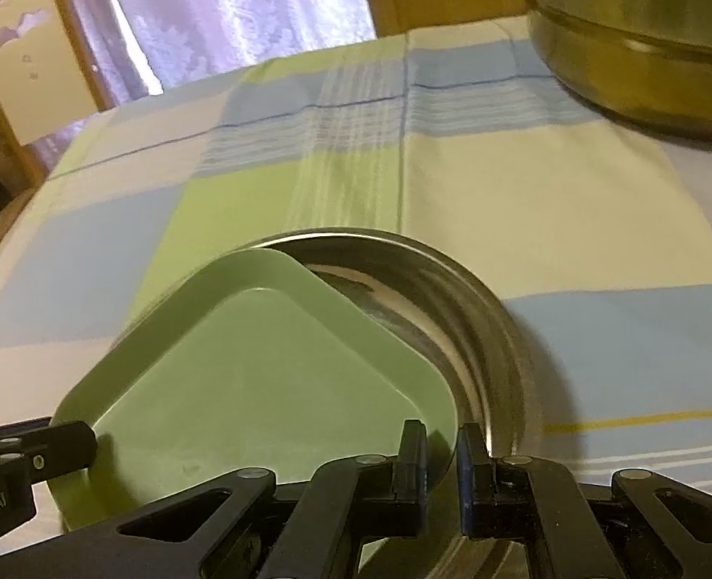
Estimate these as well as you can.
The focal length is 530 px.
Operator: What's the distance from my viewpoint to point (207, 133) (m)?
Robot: 0.460 m.
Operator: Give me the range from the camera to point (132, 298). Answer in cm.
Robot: 33.8 cm.
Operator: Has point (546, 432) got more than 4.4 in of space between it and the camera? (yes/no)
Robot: Yes.
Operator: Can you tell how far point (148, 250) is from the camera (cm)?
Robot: 36.8 cm.
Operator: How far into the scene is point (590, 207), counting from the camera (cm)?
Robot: 27.8 cm.
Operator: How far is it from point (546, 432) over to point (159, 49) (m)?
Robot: 1.576 m.
